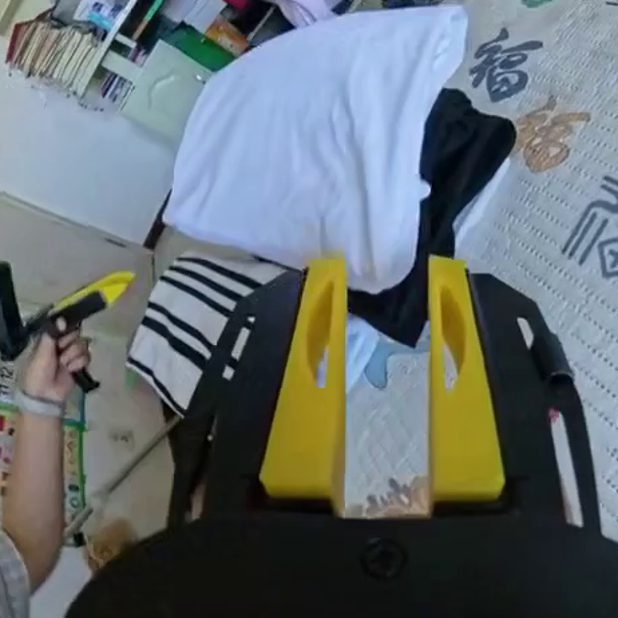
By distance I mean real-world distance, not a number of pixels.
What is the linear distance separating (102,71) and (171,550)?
6.912ft

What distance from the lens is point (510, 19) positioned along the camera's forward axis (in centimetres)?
27.3

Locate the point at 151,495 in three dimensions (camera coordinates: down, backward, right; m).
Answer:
(0.708, -1.311, -0.619)

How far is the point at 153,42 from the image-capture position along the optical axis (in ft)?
4.841

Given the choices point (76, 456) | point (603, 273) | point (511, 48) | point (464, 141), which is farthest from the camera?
point (76, 456)

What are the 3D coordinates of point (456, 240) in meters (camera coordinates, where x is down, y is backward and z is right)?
(-0.052, -0.266, 0.112)

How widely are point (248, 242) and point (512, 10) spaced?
1.189 ft

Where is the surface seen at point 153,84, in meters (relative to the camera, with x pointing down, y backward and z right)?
(-1.006, -1.515, -0.776)

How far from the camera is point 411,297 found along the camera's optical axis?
23.5 centimetres

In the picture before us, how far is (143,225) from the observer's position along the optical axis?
2.587 metres

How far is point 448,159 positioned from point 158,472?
1.573 meters

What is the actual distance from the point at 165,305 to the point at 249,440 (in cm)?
38.3

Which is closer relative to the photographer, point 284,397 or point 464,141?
point 284,397

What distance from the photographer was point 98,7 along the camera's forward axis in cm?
135.7

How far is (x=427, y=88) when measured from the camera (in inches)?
7.88

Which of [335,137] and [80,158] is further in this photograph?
[80,158]

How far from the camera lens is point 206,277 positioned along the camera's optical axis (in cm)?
37.8

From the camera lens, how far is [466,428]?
6.5cm

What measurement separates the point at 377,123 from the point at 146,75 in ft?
5.839

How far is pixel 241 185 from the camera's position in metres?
0.299

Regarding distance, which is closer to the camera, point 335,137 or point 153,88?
point 335,137

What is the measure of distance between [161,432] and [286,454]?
1714mm

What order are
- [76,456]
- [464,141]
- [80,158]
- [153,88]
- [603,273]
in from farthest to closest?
[80,158] → [153,88] → [76,456] → [464,141] → [603,273]
